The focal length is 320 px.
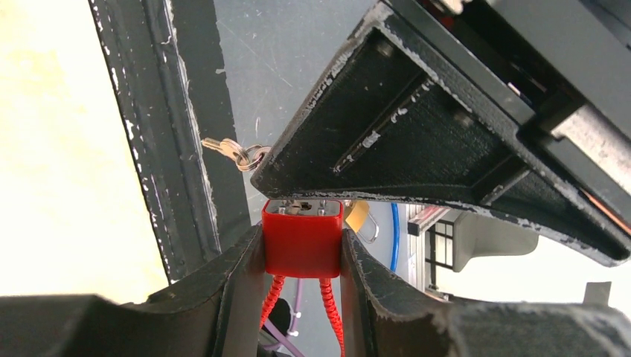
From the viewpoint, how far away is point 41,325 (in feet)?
0.103

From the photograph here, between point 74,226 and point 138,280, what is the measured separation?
0.268 ft

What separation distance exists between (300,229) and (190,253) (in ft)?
0.897

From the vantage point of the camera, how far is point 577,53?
0.066 metres

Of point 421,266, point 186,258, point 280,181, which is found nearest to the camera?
point 280,181

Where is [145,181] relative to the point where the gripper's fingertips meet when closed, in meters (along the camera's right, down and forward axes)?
(-0.164, -0.024, 0.164)

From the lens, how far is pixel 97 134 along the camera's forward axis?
27.9 centimetres

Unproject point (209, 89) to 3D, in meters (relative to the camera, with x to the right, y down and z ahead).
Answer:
(-0.119, -0.098, 0.342)

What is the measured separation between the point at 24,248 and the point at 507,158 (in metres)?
0.340

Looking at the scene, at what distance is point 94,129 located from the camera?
0.278m

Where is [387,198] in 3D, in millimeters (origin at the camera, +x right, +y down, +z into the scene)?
(23, 6, 111)

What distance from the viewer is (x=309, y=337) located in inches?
20.58

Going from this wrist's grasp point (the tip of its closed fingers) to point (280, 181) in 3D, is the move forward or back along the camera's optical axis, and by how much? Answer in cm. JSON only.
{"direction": "back", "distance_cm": 2.4}

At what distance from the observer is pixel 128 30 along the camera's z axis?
0.283m

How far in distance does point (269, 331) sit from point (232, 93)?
324mm

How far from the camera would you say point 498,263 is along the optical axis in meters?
2.427

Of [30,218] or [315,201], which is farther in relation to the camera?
[30,218]

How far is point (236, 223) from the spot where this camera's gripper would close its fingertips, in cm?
26.2

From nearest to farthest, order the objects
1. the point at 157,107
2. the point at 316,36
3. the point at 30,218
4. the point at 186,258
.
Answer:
the point at 30,218 → the point at 157,107 → the point at 186,258 → the point at 316,36

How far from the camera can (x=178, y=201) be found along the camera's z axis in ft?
1.108

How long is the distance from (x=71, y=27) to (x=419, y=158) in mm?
304

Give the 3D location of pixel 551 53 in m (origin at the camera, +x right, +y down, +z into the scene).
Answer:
(0.050, -0.027, 0.068)

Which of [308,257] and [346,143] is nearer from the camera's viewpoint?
[346,143]

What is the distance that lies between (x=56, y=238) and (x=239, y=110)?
0.211 meters

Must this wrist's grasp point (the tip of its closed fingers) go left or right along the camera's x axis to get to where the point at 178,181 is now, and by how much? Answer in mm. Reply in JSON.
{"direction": "left", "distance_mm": 141}

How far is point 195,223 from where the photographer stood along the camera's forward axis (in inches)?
13.99
